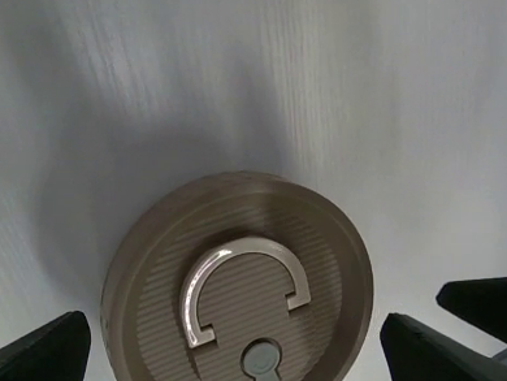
Seen from the wrist camera, the lid located at (233, 321) is offset from the fingertips by three millimetres to the left.
To be level with the lid located at (233, 321), the gripper must still advance thirty-one millimetres.
